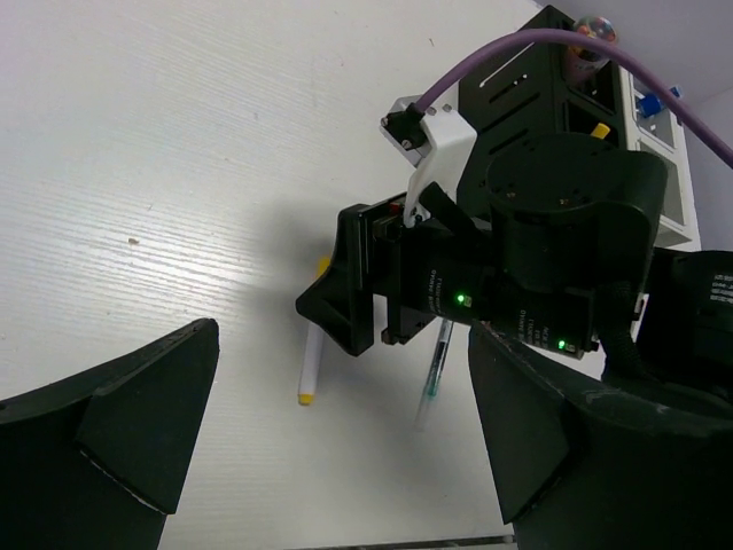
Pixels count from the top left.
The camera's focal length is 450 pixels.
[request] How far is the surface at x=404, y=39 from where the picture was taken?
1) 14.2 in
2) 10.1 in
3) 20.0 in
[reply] 3
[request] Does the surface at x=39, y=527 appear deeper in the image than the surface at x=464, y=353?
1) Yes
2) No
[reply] 2
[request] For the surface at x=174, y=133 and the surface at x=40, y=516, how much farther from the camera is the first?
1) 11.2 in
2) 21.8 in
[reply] 1
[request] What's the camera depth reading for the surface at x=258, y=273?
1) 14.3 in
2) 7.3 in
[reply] 1
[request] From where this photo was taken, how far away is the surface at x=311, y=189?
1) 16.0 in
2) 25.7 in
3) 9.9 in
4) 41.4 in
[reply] 1
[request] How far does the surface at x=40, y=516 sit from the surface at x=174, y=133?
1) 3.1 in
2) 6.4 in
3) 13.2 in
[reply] 3
